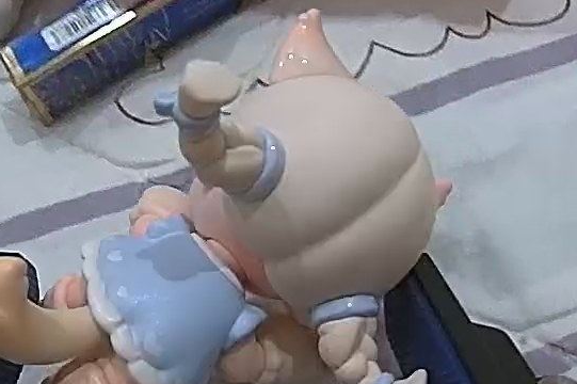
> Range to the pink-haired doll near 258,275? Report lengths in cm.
10.0
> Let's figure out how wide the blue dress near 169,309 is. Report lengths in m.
0.026
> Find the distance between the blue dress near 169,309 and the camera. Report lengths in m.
0.094
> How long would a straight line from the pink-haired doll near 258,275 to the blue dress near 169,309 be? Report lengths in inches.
0.6
